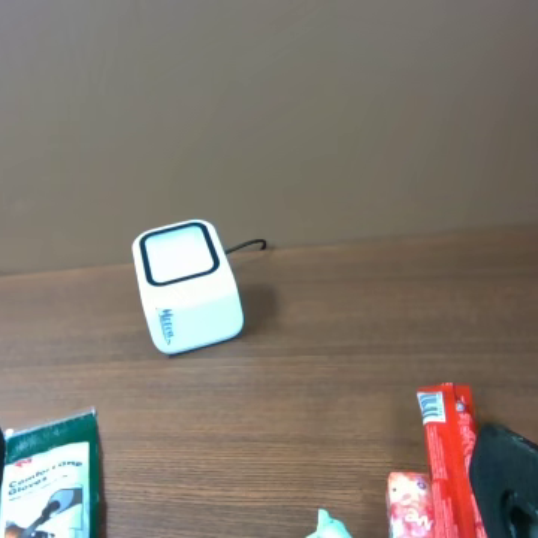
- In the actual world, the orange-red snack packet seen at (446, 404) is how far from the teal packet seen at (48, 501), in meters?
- 0.269 meters.
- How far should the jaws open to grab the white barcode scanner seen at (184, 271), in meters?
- 0.088 meters.
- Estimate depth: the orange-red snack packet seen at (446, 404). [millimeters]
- 295 millimeters.
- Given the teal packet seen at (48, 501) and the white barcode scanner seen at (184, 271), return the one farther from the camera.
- The white barcode scanner.
